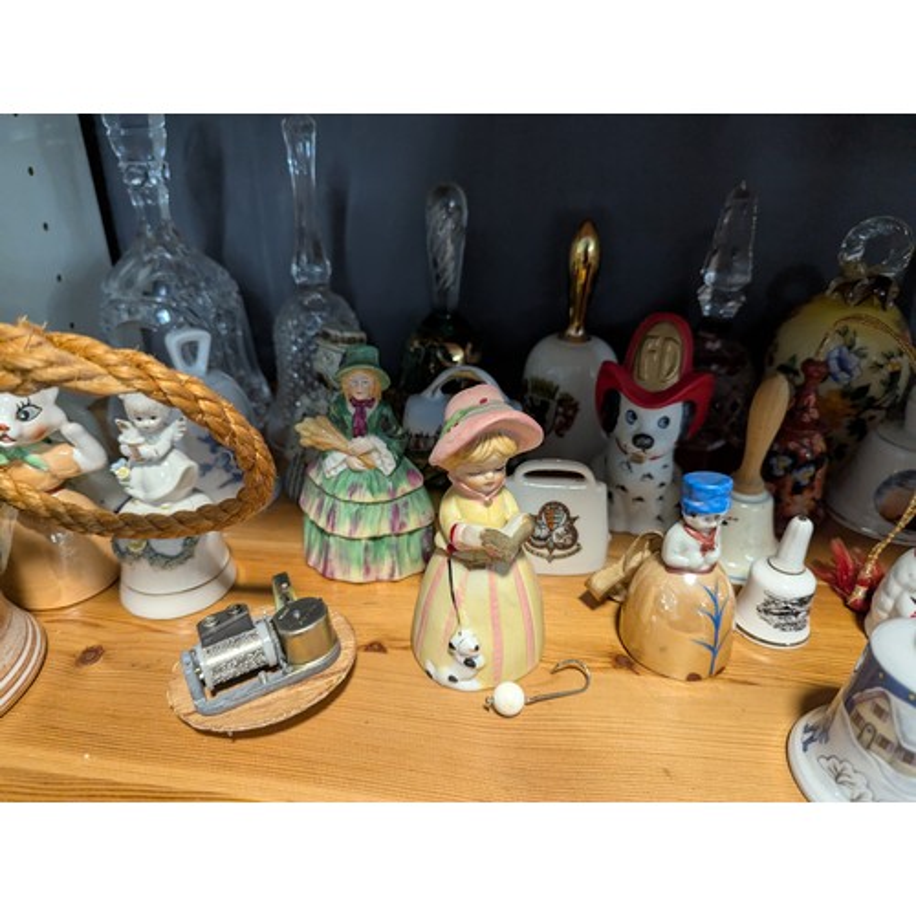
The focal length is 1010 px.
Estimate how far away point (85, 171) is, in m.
0.503
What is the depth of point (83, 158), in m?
0.501
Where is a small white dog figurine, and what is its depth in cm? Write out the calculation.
Pixel: (649, 424)
Opposite edges: (632, 534), (665, 312)
Span in pixels = sqrt((665 - 632)^2 + (534 - 312)^2) = 224 px
Physical span: about 9.8 cm
Distance from the camera = focal length * physical span / span in pixels = 1010 * 9.8 / 224 = 44.2 cm
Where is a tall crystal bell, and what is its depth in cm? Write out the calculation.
Pixel: (308, 306)
Opposite edges: (283, 468), (312, 119)
Span in pixels = sqrt((312 - 283)^2 + (468 - 119)^2) = 350 px
Physical span: about 17.1 cm
Distance from the camera = focal length * physical span / span in pixels = 1010 * 17.1 / 350 = 49.3 cm
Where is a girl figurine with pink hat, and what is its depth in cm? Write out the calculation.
Pixel: (480, 554)
Opposite edges: (477, 689), (484, 385)
Span in pixels = sqrt((484 - 477)^2 + (689 - 385)^2) = 304 px
Physical span: about 11.6 cm
Distance from the camera = focal length * physical span / span in pixels = 1010 * 11.6 / 304 = 38.5 cm
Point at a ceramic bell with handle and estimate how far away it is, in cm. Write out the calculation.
Pixel: (570, 367)
Opposite edges: (561, 457), (587, 220)
Span in pixels = sqrt((587 - 561)^2 + (457 - 220)^2) = 238 px
Physical span: about 11.3 cm
Distance from the camera = focal length * physical span / span in pixels = 1010 * 11.3 / 238 = 48.0 cm
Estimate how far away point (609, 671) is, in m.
0.405
